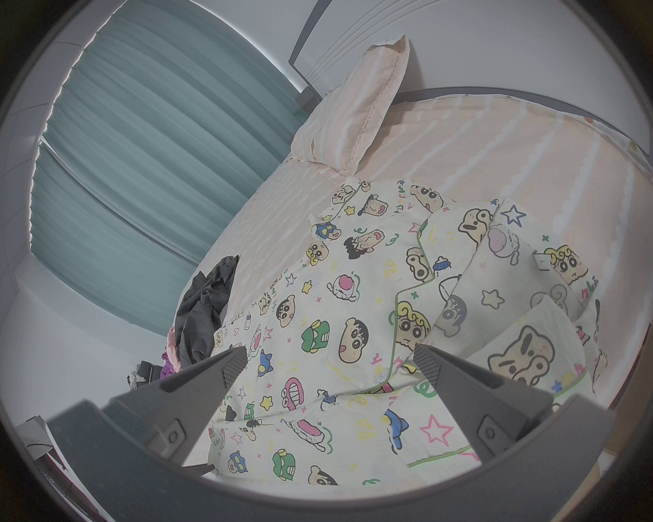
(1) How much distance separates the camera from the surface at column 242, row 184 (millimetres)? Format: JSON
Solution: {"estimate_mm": 1325}
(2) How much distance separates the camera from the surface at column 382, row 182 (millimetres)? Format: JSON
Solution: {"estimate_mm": 273}
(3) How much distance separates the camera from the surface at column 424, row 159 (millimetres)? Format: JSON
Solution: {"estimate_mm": 268}
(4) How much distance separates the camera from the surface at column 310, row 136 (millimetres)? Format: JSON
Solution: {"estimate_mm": 557}
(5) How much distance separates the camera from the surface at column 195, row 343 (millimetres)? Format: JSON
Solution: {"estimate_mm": 393}
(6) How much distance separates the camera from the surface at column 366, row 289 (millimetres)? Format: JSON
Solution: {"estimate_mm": 210}
